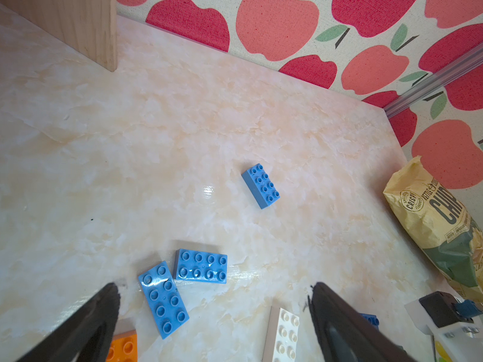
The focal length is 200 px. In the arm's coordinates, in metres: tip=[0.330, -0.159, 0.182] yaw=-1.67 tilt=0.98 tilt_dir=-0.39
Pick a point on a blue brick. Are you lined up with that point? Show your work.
Blue brick: at (157, 283)
Where the gripper would land, going straight down: (162, 287)
Gap right in the picture ≈ -0.006 m
Gap up in the picture ≈ 0.003 m
Picture right, in the arm's axes = (cos(yaw), sin(yaw)) = (cos(-1.67), sin(-1.67)) = (-0.099, -0.995)
Picture up, in the arm's axes = (-sin(yaw), cos(yaw)) = (0.995, -0.099)
Move = gap right × picture right + gap up × picture up = -0.006 × (-0.099, -0.995) + 0.003 × (0.995, -0.099) = (0.004, 0.006) m
New position = tip + move = (0.330, -0.159) + (0.004, 0.006) = (0.334, -0.153) m
Length of the move = √(0.004² + 0.006²) = 0.007 m
Lined up (within 0.02 m)? 0.007 < 0.02, so yes
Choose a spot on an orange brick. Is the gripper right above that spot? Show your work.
Orange brick: at (119, 348)
Where the gripper would land, going straight down: (162, 287)
Gap right in the picture ≈ -0.034 m
Gap up in the picture ≈ -0.048 m
Picture right, in the arm's axes = (cos(yaw), sin(yaw)) = (cos(-1.67), sin(-1.67)) = (-0.099, -0.995)
Picture up, in the arm's axes = (-sin(yaw), cos(yaw)) = (0.995, -0.099)
Move = gap right × picture right + gap up × picture up = -0.034 × (-0.099, -0.995) + (-0.048) × (0.995, -0.099) = (-0.044, 0.039) m
New position = tip + move = (0.330, -0.159) + (-0.044, 0.039) = (0.286, -0.120) m
Length of the move = √((-0.044)² + 0.039²) = 0.059 m
Lined up (within 0.02 m)? 0.059 ≥ 0.02, so no
